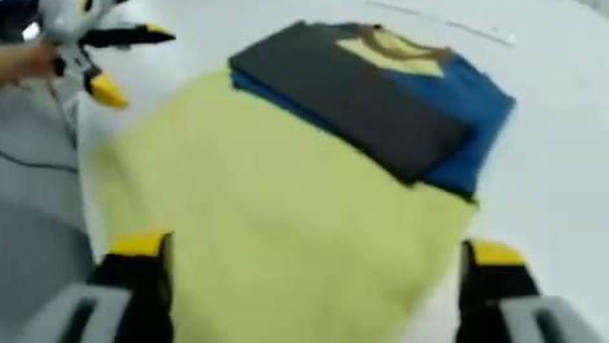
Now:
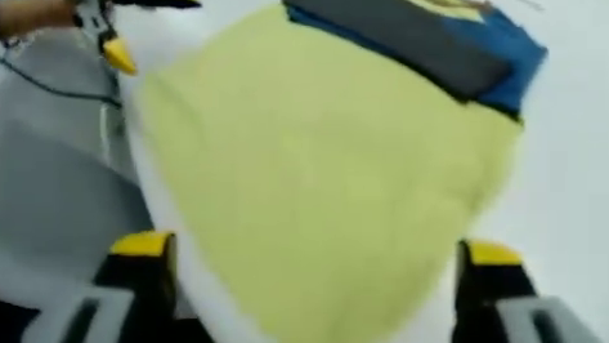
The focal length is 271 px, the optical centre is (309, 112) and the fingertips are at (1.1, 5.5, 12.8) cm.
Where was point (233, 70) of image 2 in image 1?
[175, 147]
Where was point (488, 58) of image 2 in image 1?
[442, 123]
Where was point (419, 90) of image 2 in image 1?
[359, 172]
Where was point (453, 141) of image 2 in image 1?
[392, 234]
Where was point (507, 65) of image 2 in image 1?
[465, 128]
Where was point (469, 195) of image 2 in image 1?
[406, 295]
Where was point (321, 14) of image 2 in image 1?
[263, 80]
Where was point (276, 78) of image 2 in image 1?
[212, 159]
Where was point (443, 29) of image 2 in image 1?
[394, 89]
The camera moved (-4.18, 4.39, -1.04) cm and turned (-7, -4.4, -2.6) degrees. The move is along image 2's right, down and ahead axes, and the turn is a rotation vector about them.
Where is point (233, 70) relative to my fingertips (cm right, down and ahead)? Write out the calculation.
Same point in image 1: (175, 147)
Lens distortion: too large to triangulate
Depth by eye ≈ 28.8 cm
Right of the camera ≈ -8.4 cm
Down from the camera ≈ -4.7 cm
From the fingertips = (right, down, depth) − fingertips = (-8.4, -4.7, 28.8) − (1.1, 5.5, 12.8) = (-9.5, -10.2, 16.0) cm
Would the fingertips close on that exact spot? no
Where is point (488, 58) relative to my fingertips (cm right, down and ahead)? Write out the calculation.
Same point in image 1: (442, 123)
Lens distortion: too large to triangulate
Depth by eye ≈ 22.9 cm
Right of the camera ≈ 18.2 cm
Down from the camera ≈ -5.5 cm
From the fingertips = (right, down, depth) − fingertips = (18.2, -5.5, 22.9) − (1.1, 5.5, 12.8) = (17.1, -11.0, 10.1) cm
Would the fingertips close on that exact spot? no
